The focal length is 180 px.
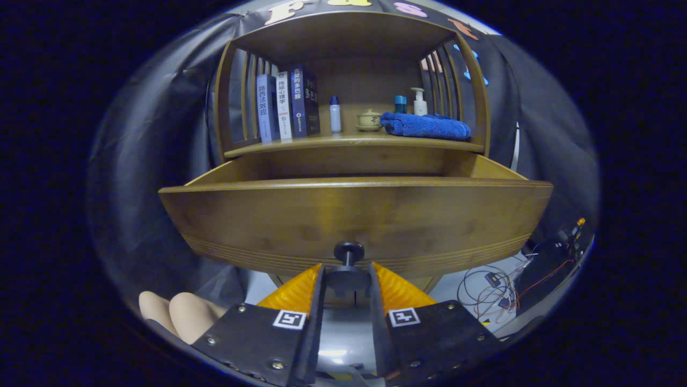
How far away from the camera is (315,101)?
0.497 meters

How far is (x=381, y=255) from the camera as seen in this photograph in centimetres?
15.0

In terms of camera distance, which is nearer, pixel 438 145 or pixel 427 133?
pixel 438 145

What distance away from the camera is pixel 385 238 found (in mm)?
142

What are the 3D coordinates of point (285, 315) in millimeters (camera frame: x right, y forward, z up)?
(-29, 61, -61)

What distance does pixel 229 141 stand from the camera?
0.297 m

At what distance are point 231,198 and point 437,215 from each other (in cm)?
17.8

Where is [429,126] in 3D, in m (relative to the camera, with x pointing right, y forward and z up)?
(0.159, 0.286, 0.166)

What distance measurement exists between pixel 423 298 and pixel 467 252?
0.112 m

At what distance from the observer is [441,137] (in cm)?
29.8

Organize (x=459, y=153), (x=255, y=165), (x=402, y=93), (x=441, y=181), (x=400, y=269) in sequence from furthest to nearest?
(x=402, y=93) → (x=255, y=165) → (x=459, y=153) → (x=400, y=269) → (x=441, y=181)

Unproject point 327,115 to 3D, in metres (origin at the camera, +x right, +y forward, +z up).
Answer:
(-0.072, 0.556, 0.345)

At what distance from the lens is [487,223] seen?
13.3 cm

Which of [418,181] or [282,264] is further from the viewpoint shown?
[282,264]

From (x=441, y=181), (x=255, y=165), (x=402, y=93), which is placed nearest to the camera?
(x=441, y=181)

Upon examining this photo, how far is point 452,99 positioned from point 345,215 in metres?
0.466

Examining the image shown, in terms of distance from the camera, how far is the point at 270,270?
0.169m

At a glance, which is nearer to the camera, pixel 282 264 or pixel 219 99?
pixel 282 264

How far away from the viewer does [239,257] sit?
0.546 ft

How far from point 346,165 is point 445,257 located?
34.4 cm

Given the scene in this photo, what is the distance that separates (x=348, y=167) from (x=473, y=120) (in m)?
0.369

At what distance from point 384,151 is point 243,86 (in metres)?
0.420

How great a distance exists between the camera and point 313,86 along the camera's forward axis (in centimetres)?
45.2
